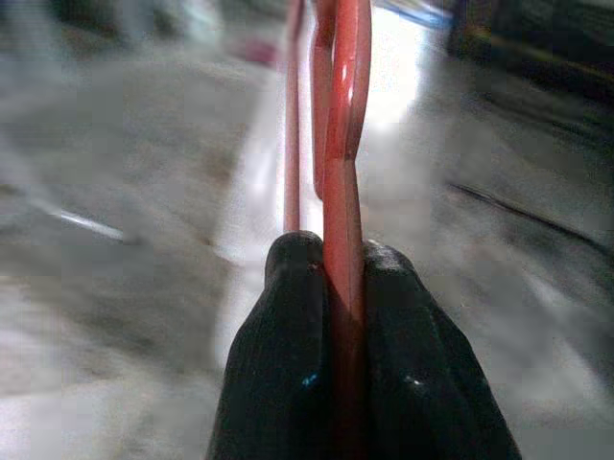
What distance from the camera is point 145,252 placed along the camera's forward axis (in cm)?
98.2

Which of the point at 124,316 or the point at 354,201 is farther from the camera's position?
the point at 124,316

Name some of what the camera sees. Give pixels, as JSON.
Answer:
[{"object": "red plastic hanger", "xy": [341, 182]}]

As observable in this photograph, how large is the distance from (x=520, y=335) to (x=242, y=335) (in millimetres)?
1076

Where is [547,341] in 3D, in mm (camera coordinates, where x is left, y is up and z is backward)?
(-585, -281, -975)

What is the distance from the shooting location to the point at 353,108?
0.292 ft

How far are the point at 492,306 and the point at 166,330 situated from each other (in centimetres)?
81.4

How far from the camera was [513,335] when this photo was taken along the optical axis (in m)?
0.970

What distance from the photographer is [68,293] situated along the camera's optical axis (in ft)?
2.927

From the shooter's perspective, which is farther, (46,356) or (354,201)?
(46,356)

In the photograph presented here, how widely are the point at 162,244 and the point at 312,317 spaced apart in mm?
1018

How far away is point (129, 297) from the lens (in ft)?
2.964

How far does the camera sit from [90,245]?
976 mm

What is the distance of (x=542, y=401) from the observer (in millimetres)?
875

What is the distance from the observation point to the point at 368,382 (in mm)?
62

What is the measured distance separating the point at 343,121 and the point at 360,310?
43 millimetres

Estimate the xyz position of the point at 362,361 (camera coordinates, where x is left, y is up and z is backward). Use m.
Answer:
(-0.008, -0.022, -0.066)

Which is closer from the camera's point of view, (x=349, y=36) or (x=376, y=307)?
(x=376, y=307)
